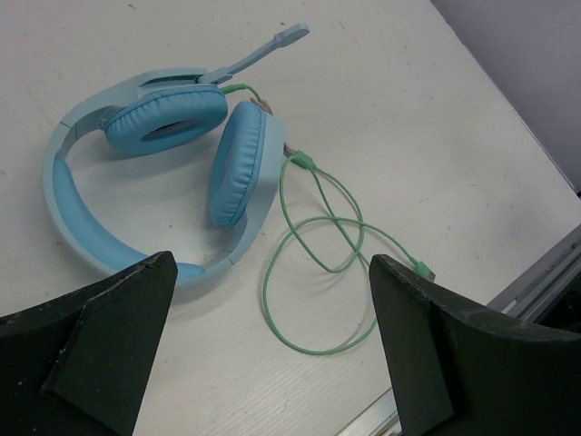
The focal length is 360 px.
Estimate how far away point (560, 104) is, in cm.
66.0
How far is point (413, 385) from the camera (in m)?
0.099
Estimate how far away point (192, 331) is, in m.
0.317
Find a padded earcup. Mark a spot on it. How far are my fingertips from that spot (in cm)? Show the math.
Where the fingertips would meet: pixel (270, 261), depth ≈ 14.9 cm
Padded earcup: pixel (168, 118), depth ≈ 30.0 cm
Forward = object depth - fingertip depth = 30.0 - 14.9 = 15.1 cm
Right of the fingertips ≈ -9.2 cm
Down from the fingertips ≈ -10.4 cm
Total distance = sqrt(forward^2 + right^2 + down^2) = sqrt(15.1^2 + (-9.2)^2 + (-10.4)^2) = 20.5 cm
